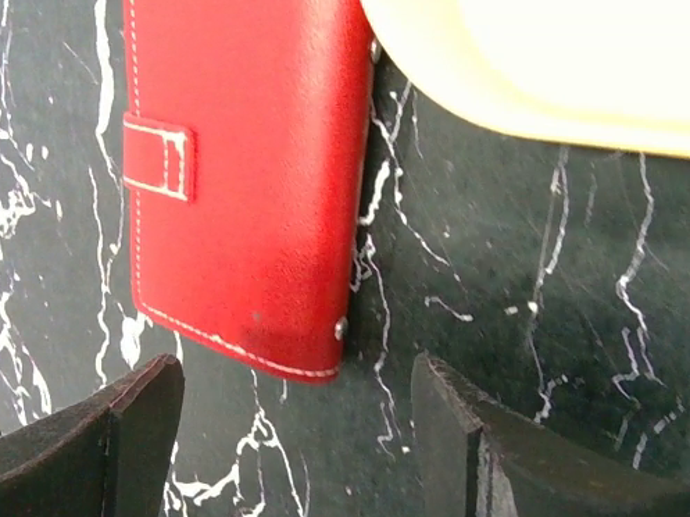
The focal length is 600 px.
distance from fingertips to the card holder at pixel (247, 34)? Use a full sentence. From the fingertips, the distance to the card holder comes to 8.2cm.
